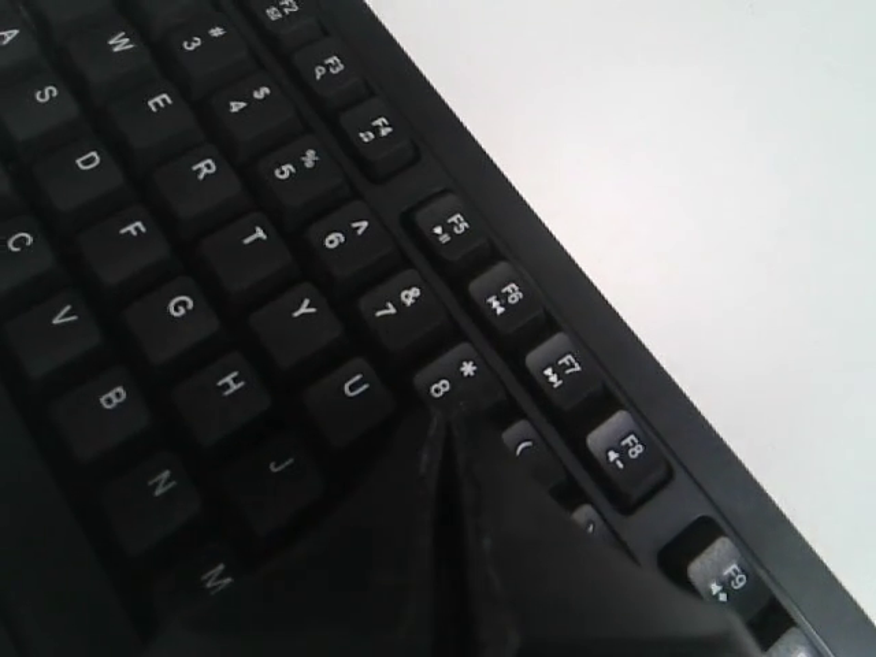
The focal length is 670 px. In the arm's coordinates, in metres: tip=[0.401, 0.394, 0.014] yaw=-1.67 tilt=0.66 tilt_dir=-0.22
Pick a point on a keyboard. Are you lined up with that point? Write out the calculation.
Keyboard: pixel (266, 252)
Where the gripper would land if it went straight down: (442, 491)
Error right in the image ≈ -0.037 m
Error up in the image ≈ 0.046 m
Image right, in the arm's axes = (cos(yaw), sin(yaw)) = (cos(-1.67), sin(-1.67)) = (-0.099, -0.995)
Image up, in the arm's axes = (-sin(yaw), cos(yaw)) = (0.995, -0.099)
Move = error right × image right + error up × image up = -0.037 × (-0.099, -0.995) + 0.046 × (0.995, -0.099) = (0.049, 0.032) m
Target = tip + move = (0.401, 0.394) + (0.049, 0.032) = (0.450, 0.426) m
Length of the move = √(0.049² + 0.032²) = 0.059 m
Lined up (within 0.02 m)? 0.059 ≥ 0.02, so no
